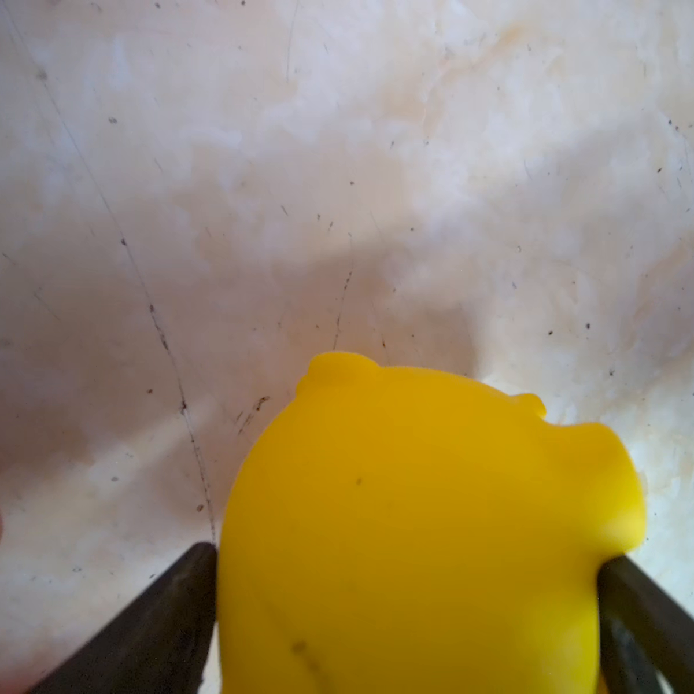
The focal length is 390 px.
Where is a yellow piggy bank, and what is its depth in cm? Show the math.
Pixel: (427, 519)
Opposite edges: (224, 523), (643, 523)
Span in the image = 643 - 224 = 419 px
Physical span ≈ 9.0 cm
Depth = focal length · physical span / span in the image = 390 · 9.0 / 419 = 8.4 cm
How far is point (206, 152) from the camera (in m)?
0.13
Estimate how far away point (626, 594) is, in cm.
7.7
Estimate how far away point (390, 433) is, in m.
0.09
